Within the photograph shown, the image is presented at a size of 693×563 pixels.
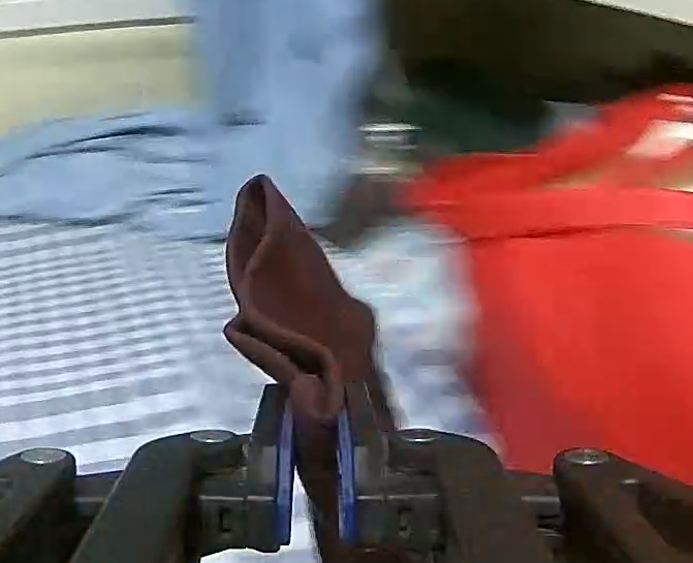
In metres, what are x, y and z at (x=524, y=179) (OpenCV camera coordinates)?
(0.112, -0.063, 0.475)

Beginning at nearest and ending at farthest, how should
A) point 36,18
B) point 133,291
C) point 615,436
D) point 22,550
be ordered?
point 22,550 < point 615,436 < point 133,291 < point 36,18

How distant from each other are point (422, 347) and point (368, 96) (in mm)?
489

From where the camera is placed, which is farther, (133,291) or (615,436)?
(133,291)

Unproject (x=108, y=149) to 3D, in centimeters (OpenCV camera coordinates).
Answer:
(-34.2, -18.8, 106.6)

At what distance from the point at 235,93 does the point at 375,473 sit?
38.33 inches

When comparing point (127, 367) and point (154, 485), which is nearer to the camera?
point (154, 485)

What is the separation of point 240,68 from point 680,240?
0.761 meters

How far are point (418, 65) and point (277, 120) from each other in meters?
0.325

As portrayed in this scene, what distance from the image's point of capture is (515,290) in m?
0.438

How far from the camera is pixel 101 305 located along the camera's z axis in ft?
2.594

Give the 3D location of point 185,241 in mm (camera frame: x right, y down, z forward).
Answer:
(-199, -49, 941)

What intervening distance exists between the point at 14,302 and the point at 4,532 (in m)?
0.778

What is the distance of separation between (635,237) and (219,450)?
0.335 m

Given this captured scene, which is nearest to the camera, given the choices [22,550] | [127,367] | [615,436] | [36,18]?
[22,550]

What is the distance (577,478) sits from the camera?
8.7 cm

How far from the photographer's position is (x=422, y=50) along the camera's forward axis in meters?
1.253

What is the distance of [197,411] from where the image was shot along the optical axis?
0.648 m

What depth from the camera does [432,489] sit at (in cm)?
9.2

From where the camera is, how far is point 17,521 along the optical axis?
7.3 centimetres

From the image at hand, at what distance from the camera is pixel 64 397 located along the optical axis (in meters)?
0.646

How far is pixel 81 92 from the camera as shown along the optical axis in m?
1.181
